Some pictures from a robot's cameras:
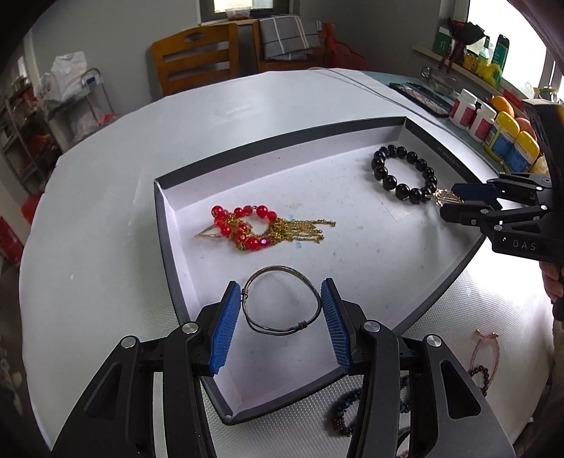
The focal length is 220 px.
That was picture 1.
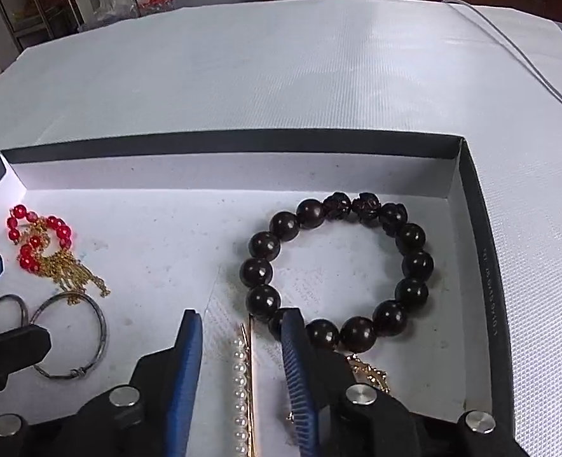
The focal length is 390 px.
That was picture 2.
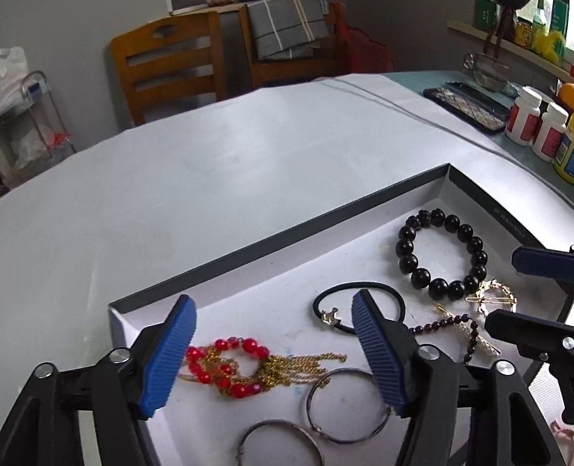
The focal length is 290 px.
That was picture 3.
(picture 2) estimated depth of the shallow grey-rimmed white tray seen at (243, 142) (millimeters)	195
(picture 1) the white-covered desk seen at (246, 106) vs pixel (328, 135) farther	white-covered desk seen at (246, 106)
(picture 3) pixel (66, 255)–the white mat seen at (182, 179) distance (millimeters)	151
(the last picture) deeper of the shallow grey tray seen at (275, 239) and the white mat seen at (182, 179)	white mat
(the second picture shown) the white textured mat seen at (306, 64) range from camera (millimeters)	312
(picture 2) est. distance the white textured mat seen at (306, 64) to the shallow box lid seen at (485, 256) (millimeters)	237
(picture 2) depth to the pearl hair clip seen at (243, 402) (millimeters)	143
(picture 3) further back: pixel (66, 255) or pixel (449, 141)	pixel (449, 141)
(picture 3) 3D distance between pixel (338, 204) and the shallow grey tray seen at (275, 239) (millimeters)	98
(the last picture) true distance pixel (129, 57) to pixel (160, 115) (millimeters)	284
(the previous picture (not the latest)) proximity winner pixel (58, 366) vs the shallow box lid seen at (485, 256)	shallow box lid seen at (485, 256)
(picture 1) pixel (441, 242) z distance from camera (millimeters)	162
